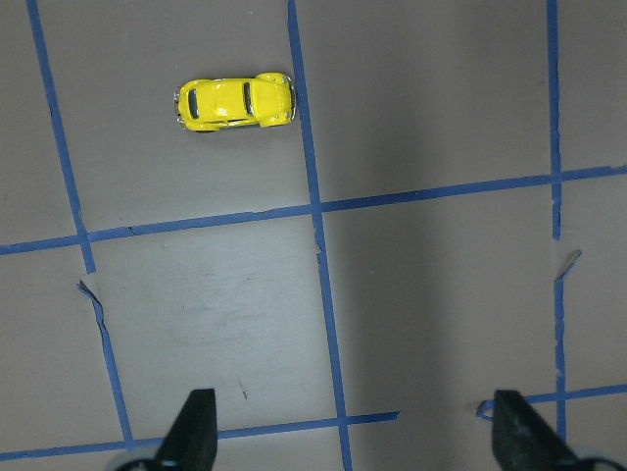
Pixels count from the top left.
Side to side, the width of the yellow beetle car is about 42 millimetres.
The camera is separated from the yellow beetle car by 415 millimetres.
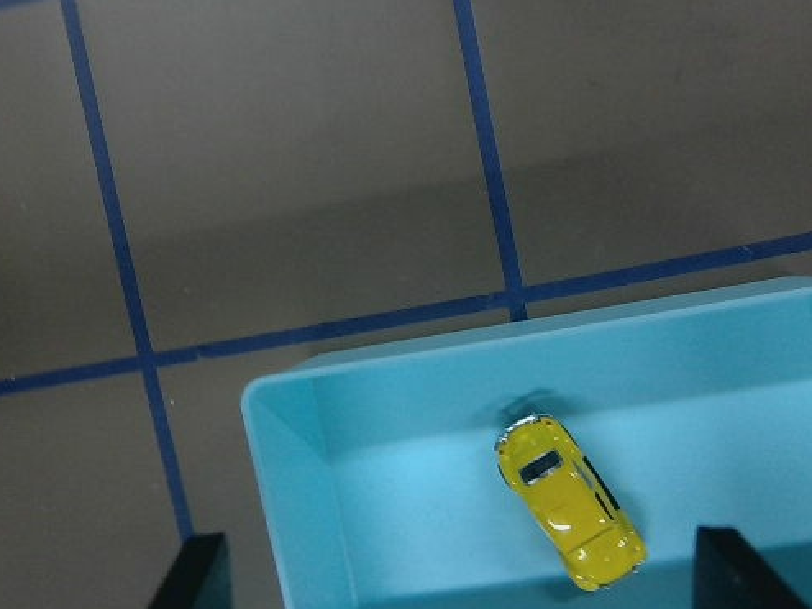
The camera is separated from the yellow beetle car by 427 millimetres.
